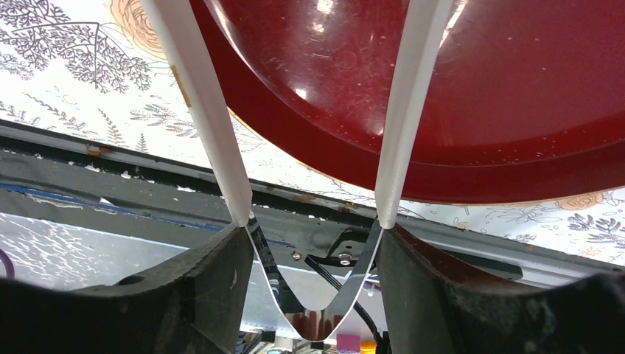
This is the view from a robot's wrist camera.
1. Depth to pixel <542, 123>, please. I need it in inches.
I'd say 6.9 inches.
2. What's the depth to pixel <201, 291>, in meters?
Roughly 0.081 meters.
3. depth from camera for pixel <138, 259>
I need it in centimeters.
40.4 centimeters.
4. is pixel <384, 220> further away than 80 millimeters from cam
Yes
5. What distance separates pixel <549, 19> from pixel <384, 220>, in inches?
My estimate is 4.3 inches.
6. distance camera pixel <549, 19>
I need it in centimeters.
About 13.1 centimeters from the camera.
